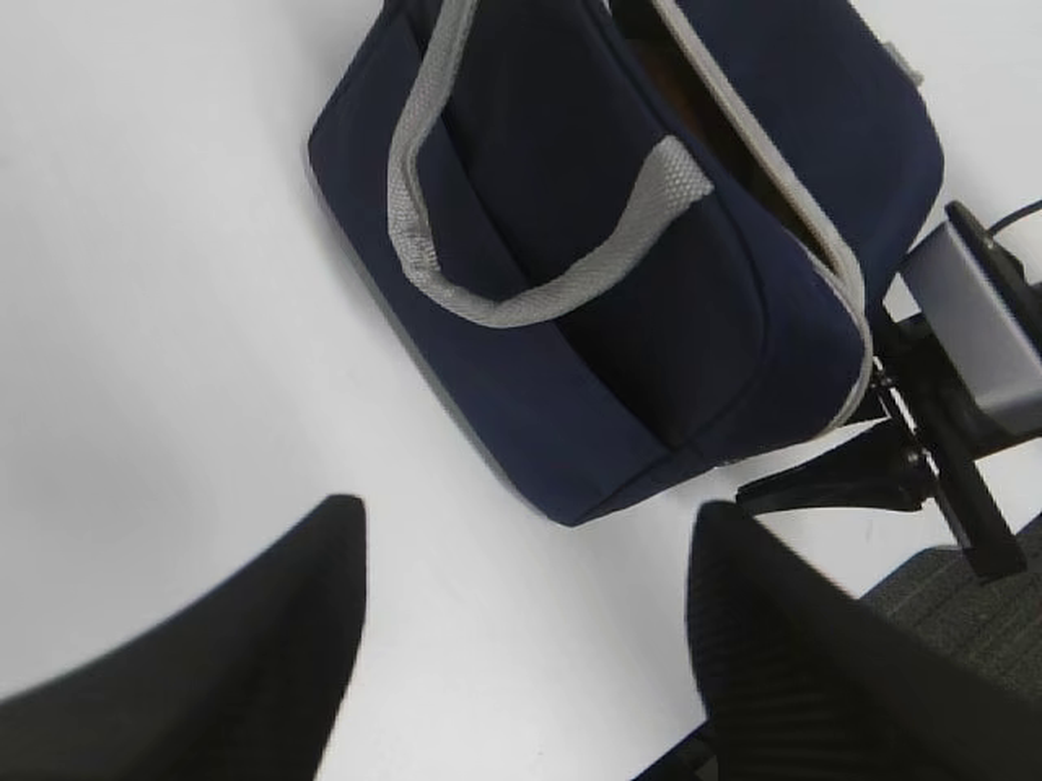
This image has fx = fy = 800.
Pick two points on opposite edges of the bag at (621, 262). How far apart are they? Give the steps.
True size ≈ 24.5 cm
Endpoints: (363, 262), (899, 262)
Apparent size = 899 - 363 = 536 px
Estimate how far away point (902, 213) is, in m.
0.284
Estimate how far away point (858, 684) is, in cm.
7.2
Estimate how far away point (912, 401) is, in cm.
31.0
